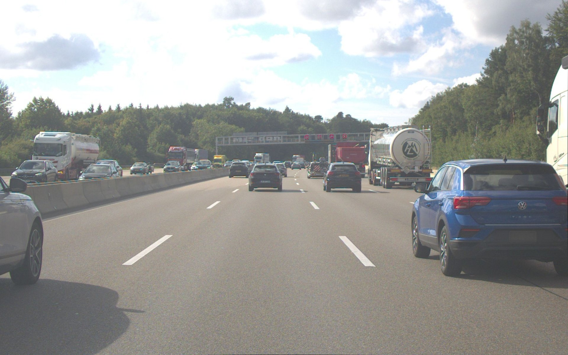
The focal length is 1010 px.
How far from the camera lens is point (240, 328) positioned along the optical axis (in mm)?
9261

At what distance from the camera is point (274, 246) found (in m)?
18.1

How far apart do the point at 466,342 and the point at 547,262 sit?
3.11m

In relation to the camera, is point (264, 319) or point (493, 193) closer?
point (264, 319)

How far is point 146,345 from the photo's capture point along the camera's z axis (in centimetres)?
841

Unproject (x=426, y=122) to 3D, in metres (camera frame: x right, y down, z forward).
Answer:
(8.02, -2.82, 56.47)

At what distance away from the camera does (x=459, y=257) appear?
42.1 ft

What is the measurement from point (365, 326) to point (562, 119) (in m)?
13.8

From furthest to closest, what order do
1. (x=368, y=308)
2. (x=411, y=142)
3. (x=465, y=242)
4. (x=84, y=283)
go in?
(x=411, y=142), (x=84, y=283), (x=465, y=242), (x=368, y=308)

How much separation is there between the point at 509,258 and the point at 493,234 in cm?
31

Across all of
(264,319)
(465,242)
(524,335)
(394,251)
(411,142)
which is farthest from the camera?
(411,142)

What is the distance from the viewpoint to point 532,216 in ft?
37.4

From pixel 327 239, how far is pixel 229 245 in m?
2.24

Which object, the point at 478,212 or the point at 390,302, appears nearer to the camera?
the point at 390,302

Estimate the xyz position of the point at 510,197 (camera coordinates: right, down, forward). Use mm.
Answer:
(2597, 264, 11540)

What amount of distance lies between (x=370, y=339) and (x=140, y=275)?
5436mm

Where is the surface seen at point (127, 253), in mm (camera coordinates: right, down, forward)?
(-2532, 1304, 16639)

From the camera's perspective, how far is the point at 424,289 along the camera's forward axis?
12.0 metres

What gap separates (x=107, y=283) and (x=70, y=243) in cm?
616

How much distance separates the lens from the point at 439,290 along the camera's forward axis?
39.8 ft

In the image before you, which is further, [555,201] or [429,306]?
[555,201]

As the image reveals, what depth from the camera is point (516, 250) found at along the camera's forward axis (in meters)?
11.5

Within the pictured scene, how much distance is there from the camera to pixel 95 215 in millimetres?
27739
